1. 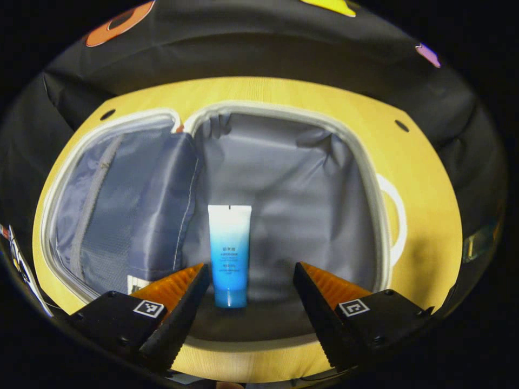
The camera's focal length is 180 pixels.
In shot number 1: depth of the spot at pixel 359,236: 6.1 in
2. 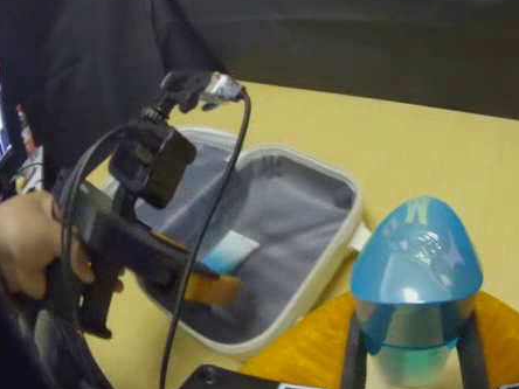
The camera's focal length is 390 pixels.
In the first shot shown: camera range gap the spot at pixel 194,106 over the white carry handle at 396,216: 2.6 in
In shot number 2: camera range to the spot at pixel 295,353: 4.2 in
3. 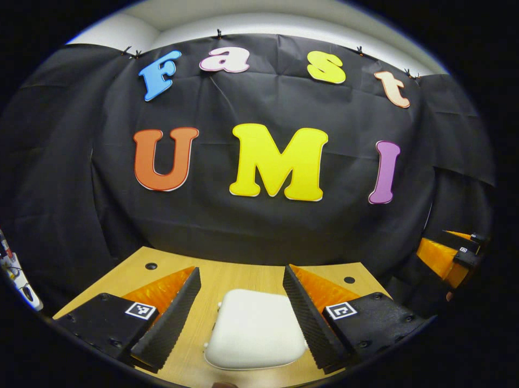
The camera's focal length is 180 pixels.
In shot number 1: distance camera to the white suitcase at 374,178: 6.0 in
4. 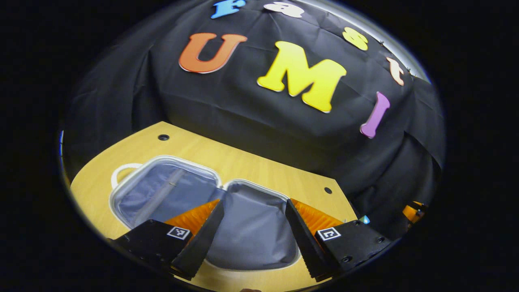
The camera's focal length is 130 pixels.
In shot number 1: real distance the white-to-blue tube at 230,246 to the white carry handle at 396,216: 10.2 in
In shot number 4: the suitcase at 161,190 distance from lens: 8.4 in
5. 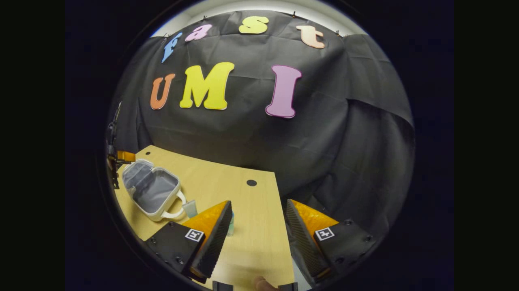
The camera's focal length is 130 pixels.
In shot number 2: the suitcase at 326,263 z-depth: 14.8 in
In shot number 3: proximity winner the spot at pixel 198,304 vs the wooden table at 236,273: the spot at pixel 198,304
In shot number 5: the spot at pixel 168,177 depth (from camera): 18.4 in
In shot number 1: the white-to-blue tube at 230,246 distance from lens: 5.5 in
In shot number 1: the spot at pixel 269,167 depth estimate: 8.3 in
